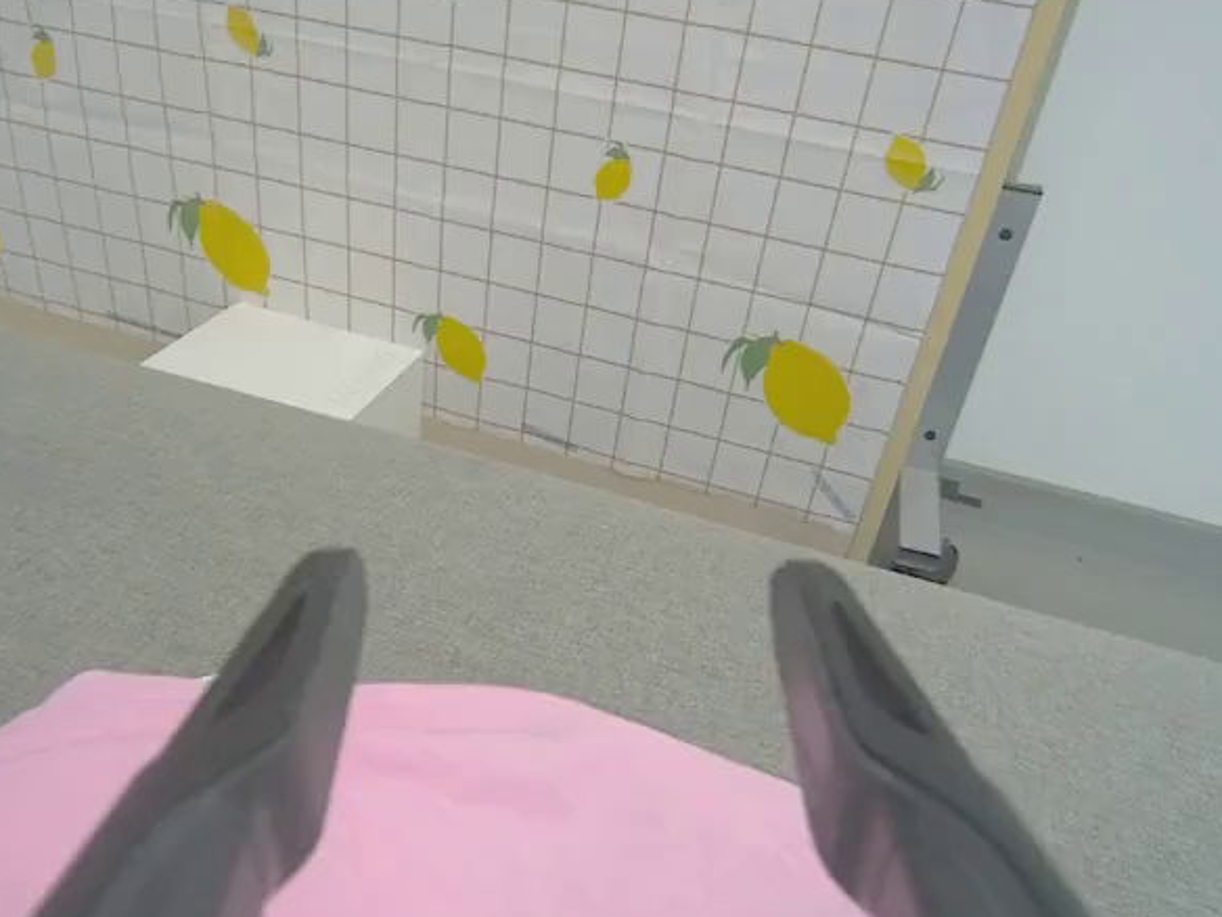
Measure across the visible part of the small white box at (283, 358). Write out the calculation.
Actual size ≈ 24.7 cm
Endpoints: (187, 333), (422, 395)
Size in pixels = √((422 − 187)² + (395 − 333)²) = 243 px
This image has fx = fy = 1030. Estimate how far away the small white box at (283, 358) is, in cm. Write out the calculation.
Depth = focal length × actual size ÷ size in pixels = 1030 × 24.7 ÷ 243 = 104.7 cm
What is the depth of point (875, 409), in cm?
91.7
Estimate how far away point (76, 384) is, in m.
0.505
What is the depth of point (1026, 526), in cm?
112.2
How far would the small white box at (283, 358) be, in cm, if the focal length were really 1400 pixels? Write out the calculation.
Depth = focal length × actual size ÷ size in pixels = 1400 × 24.7 ÷ 243 = 142.3 cm
